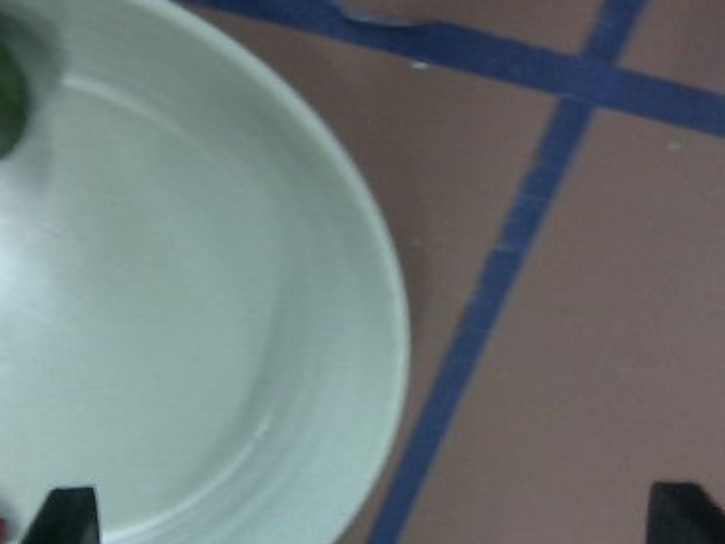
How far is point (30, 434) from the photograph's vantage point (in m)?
0.229

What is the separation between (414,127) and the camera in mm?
204

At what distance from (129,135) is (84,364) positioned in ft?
0.207

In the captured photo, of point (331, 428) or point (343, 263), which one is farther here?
point (331, 428)

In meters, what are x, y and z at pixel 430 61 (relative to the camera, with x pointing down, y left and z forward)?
(-0.045, -0.014, 0.198)

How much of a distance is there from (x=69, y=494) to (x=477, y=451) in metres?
0.140

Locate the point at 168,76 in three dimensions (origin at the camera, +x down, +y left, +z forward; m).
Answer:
(-0.039, 0.039, 0.180)

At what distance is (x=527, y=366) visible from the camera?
0.239 meters

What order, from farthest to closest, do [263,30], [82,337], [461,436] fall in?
[461,436], [82,337], [263,30]

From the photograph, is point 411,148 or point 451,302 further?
point 451,302

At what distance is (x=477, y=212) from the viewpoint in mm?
216

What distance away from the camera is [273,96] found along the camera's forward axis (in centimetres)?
18.4

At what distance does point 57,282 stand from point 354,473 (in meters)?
0.091

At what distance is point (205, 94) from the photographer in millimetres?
185

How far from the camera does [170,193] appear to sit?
20.0 centimetres

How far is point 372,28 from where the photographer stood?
0.193 meters

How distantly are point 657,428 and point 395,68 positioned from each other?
0.128 metres

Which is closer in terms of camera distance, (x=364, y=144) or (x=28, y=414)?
(x=364, y=144)

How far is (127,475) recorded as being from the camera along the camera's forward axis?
23.8 cm

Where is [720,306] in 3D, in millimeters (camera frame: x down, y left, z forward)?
(9, -91, 237)

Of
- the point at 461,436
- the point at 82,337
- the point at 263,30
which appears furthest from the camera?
the point at 461,436

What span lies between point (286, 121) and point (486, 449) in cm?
11.3

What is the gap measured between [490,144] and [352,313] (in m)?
0.051
